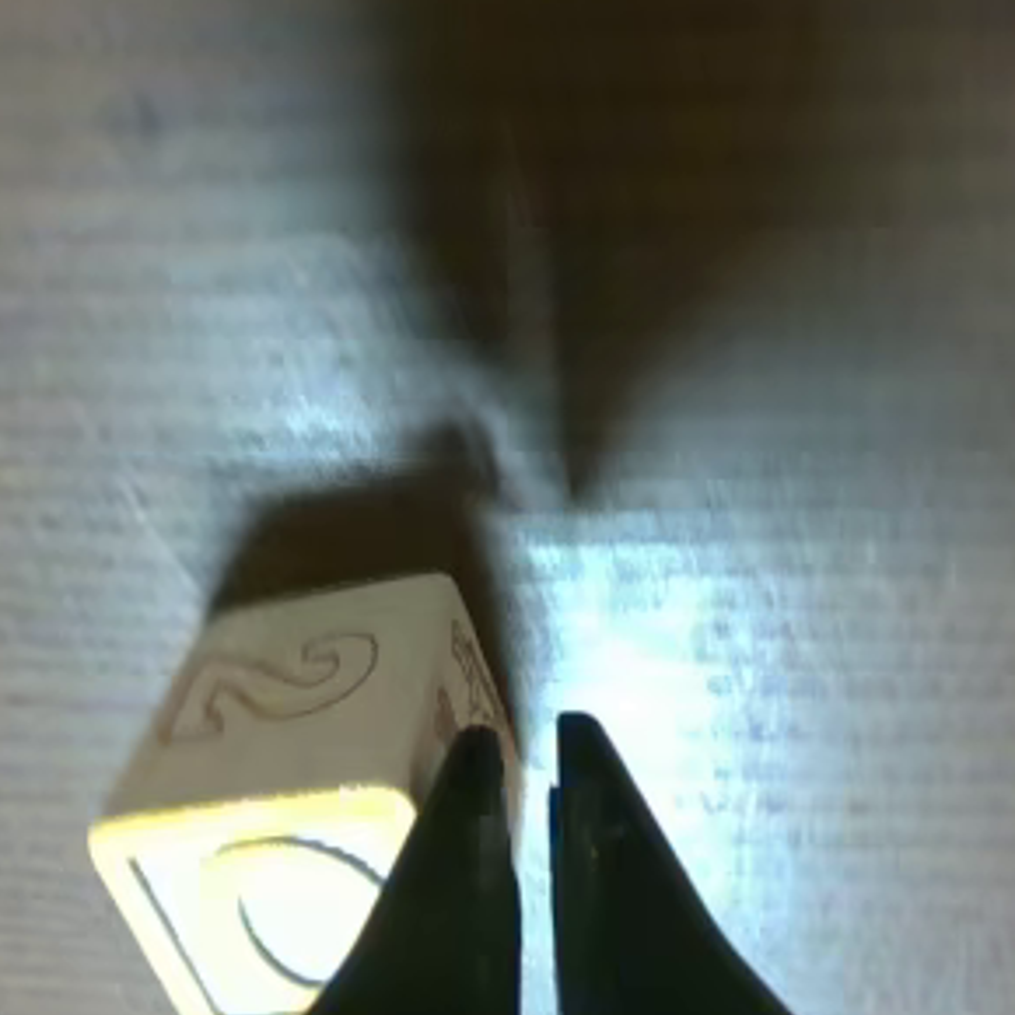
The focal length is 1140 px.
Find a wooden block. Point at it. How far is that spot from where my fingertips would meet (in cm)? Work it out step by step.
Where the fingertips would meet: pixel (494, 821), depth ≈ 9.5 cm
Wooden block: pixel (334, 684), depth ≈ 10.3 cm
Forward = object depth − fingertip depth = 10.3 − 9.5 = 0.8 cm
Right of the fingertips ≈ -1.5 cm
Down from the fingertips ≈ -0.9 cm
Distance = √(forward² + right² + down²) = √(0.8² + (-1.5)² + (-0.9)²) = 1.9 cm
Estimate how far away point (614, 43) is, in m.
0.093
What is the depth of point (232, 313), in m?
0.106
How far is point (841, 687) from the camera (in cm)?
11.7
